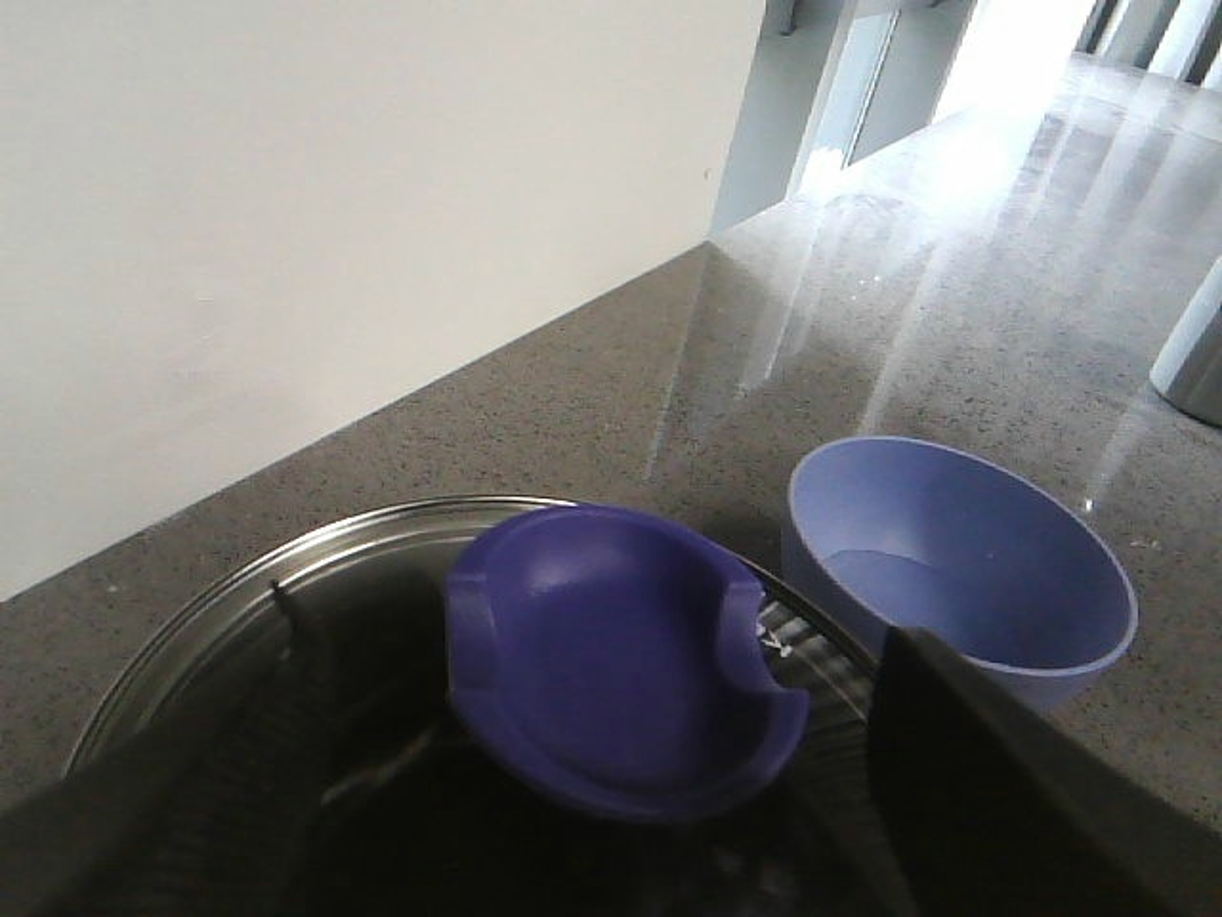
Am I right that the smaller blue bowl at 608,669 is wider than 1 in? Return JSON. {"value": true}
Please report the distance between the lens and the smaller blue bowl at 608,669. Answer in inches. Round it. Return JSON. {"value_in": 6}
